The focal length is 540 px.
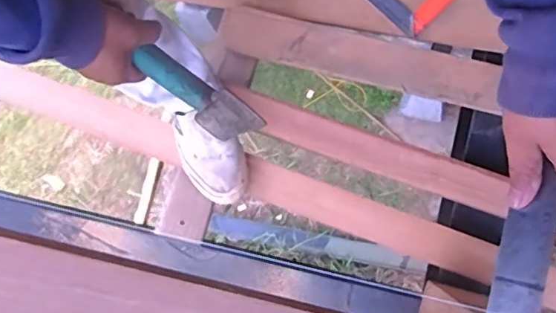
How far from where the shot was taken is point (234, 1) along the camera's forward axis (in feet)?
3.551

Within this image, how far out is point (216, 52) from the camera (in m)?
1.099

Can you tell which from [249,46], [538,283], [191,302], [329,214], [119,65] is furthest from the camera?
[249,46]

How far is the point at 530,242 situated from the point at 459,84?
2.176 feet

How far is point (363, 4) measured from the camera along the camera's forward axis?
1030 mm

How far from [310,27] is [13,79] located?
557mm

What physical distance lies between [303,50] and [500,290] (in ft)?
2.389

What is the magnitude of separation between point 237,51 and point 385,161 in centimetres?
36.0

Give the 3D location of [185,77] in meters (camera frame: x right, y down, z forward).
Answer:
(-0.097, -0.086, 0.615)

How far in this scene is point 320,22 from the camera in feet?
3.364

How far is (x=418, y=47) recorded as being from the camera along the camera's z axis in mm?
1007

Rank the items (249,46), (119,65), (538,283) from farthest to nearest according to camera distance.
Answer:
(249,46), (119,65), (538,283)

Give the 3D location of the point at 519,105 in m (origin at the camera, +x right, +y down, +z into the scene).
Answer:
(0.156, -0.033, 0.331)

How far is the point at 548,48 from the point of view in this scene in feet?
0.983

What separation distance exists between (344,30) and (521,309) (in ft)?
2.475

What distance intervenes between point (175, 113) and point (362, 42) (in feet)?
1.192

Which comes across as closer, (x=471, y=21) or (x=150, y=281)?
(x=150, y=281)

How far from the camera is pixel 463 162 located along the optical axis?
946mm

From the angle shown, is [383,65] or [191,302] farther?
[383,65]

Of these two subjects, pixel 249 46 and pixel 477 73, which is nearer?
pixel 477 73

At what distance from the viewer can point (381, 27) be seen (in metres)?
1.024

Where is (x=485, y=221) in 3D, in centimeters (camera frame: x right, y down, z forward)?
(37.6, 11.7, 94.3)

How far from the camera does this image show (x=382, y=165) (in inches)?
38.75
